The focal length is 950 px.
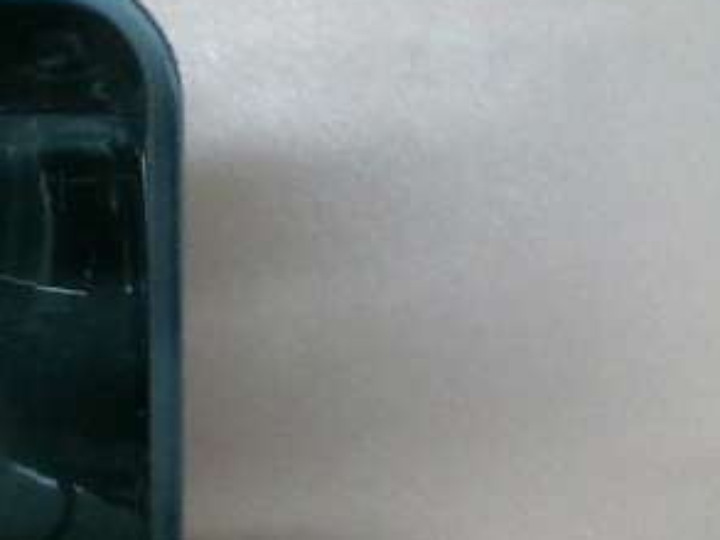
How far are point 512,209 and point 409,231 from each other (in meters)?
0.024

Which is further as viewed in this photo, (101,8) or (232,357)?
(232,357)

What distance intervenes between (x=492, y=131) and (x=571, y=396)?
6.5cm

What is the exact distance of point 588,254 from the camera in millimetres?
228

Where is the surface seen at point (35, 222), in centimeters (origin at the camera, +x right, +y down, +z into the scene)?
(-7.2, -1.1, 20.5)

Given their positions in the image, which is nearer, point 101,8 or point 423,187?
point 101,8

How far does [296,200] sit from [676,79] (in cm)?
8.9

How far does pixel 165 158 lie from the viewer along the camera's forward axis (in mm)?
111

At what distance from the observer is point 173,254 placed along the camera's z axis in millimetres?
114

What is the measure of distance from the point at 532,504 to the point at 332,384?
58 millimetres

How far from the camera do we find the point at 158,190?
11.2cm

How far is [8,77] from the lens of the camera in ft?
0.515

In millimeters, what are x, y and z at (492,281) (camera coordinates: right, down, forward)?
(30, 3, 225)

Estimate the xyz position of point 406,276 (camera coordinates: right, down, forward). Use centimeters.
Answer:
(1.0, 0.2, 22.1)

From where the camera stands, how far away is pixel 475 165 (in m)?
0.221

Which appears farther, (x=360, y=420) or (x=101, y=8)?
(x=360, y=420)

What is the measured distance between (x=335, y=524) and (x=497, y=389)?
0.050 m

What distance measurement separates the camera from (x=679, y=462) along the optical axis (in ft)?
0.781

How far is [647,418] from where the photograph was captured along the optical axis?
235 millimetres

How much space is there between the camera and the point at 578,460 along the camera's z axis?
234mm

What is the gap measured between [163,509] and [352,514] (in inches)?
4.42
